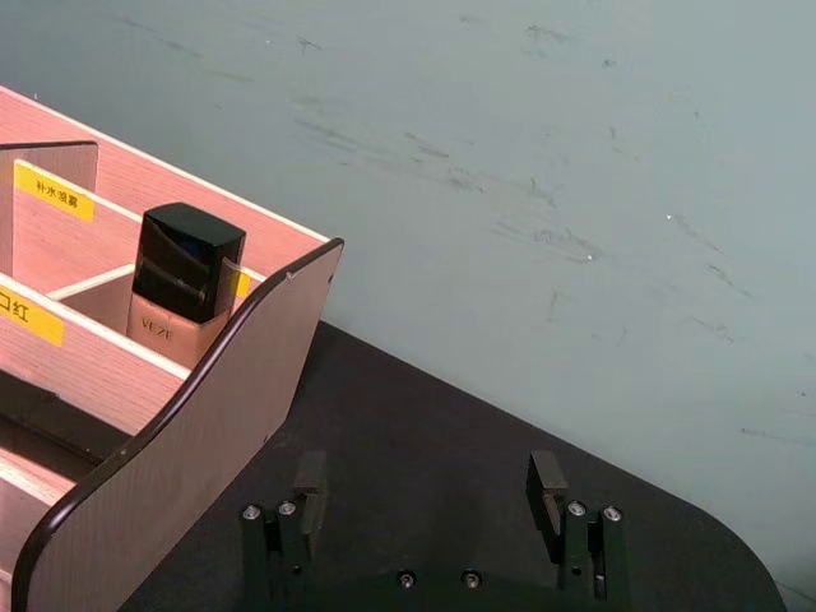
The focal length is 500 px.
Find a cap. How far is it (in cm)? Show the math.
Pixel: (188, 258)
Opposite edges: (178, 314), (197, 208)
Size in the image = sqrt((197 - 178)^2 + (314 - 208)^2) = 108 px
True size ≈ 4.9 cm
Distance = focal length * true size / size in the image = 500 * 4.9 / 108 = 22.7 cm
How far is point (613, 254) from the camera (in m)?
0.42
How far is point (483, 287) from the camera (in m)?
0.46
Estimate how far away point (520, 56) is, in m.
0.38
